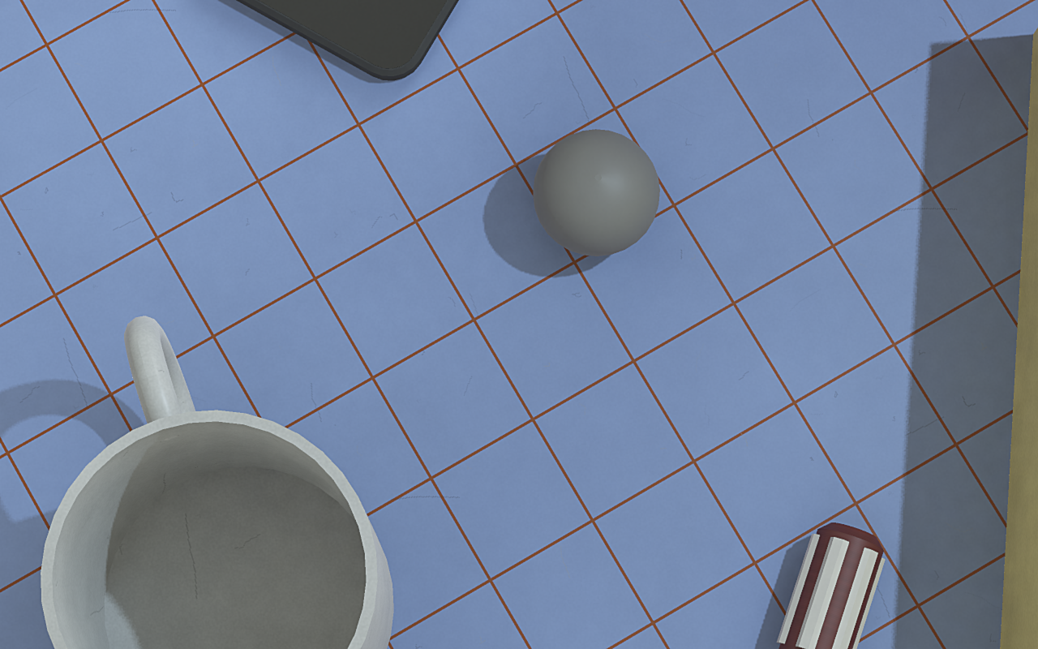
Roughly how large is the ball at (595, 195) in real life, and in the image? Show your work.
Actual span ≈ 3.7 cm
Endpoints: (590, 254), (602, 130)
Span in the image = √((602 - 590)² + (254 - 130)²) = 125 px
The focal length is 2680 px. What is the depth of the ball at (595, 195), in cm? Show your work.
Depth = focal length · actual span / span in the image = 2680 · 3.7 / 125 = 79.3 cm
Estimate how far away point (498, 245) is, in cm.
81.4
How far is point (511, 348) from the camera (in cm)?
80.8
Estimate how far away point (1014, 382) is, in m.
0.805
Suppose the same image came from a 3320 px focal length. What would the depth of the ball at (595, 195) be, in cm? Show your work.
Depth = focal length · actual span / span in the image = 3320 · 3.7 / 125 = 98.3 cm
